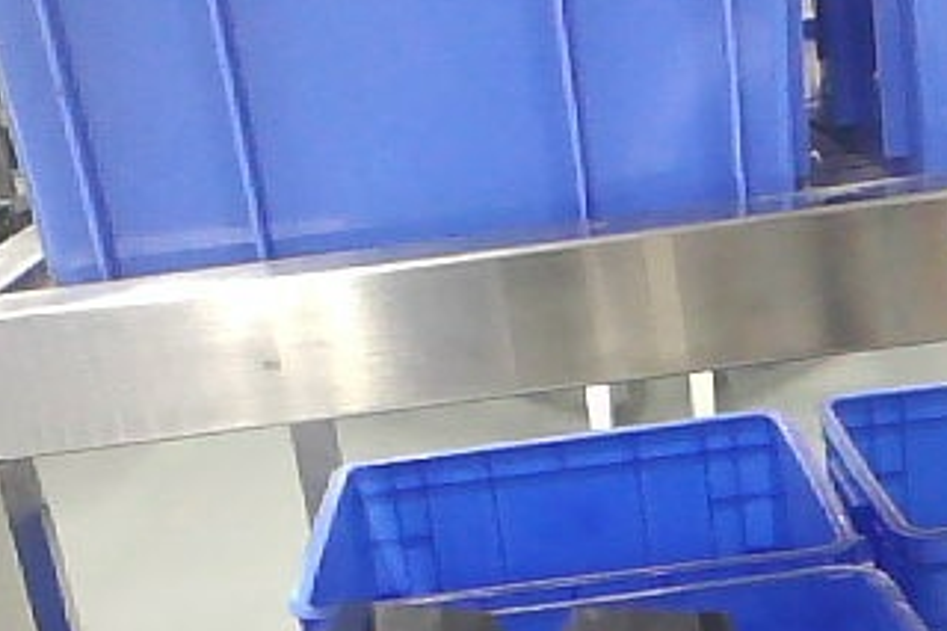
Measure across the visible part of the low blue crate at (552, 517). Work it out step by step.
Real size ≈ 44.8 cm
Edge pixels: (310, 549), (826, 483)
Size in the image = √((826 - 310)² + (549 - 483)²) = 520 px
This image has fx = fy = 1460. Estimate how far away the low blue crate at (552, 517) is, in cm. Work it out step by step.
Distance from the camera = focal length · real size / size in the image = 1460 · 44.8 / 520 = 125.8 cm
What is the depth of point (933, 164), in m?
0.613
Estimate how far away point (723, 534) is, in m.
1.384
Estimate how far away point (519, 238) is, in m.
0.577
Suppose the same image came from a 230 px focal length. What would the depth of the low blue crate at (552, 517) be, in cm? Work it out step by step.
Distance from the camera = focal length · real size / size in the image = 230 · 44.8 / 520 = 19.8 cm
